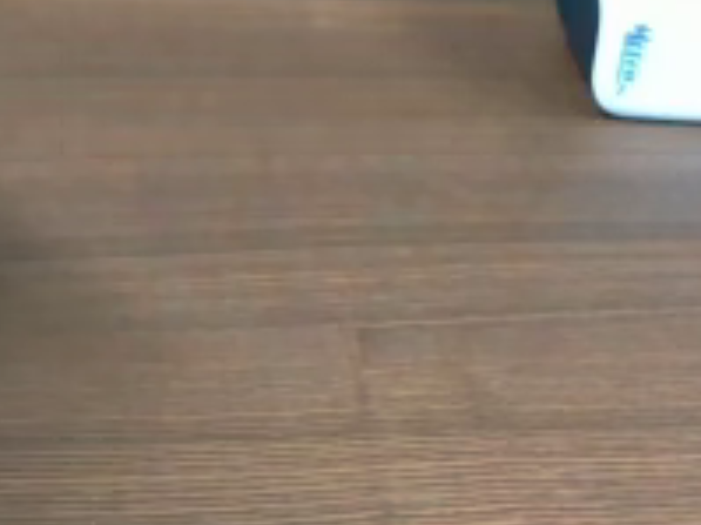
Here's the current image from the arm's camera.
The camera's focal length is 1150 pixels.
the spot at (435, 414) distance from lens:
36.9 cm
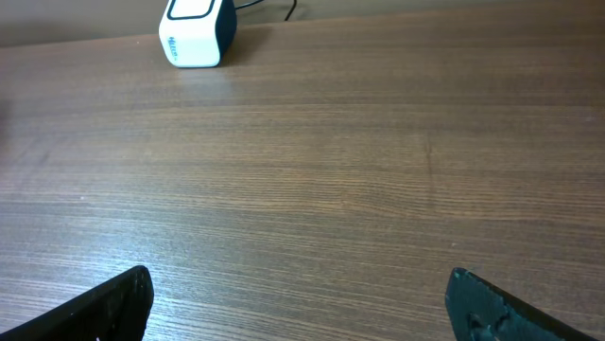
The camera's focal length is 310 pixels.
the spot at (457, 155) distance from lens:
28.6 cm
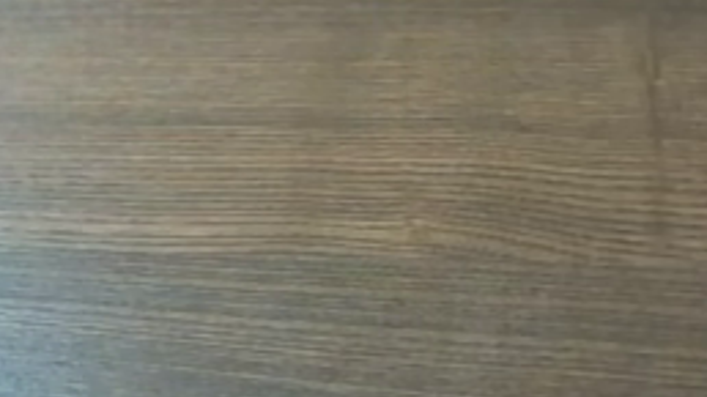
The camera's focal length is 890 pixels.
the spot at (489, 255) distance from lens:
26.7 cm
